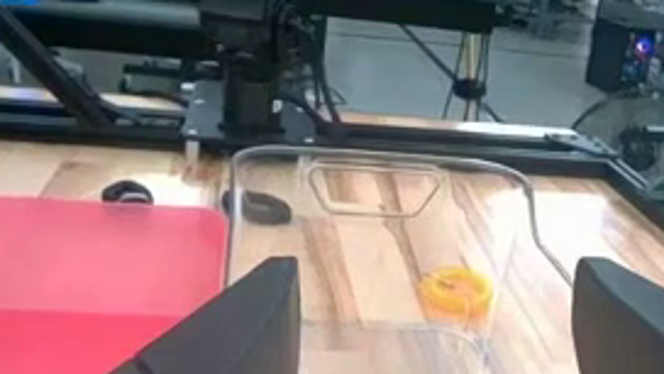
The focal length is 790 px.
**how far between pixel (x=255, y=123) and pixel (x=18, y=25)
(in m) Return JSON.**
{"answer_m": 0.228}

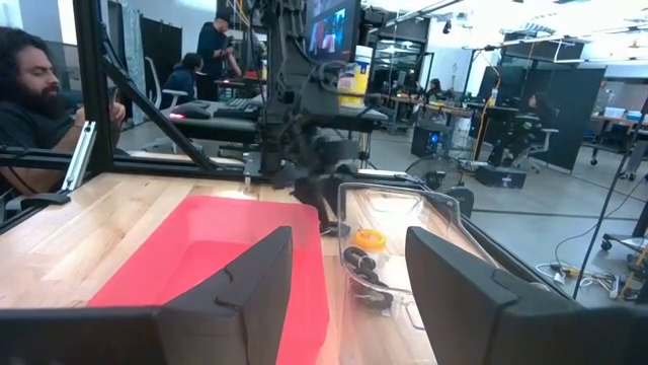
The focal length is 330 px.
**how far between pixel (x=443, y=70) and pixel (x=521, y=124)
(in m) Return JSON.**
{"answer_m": 1.670}

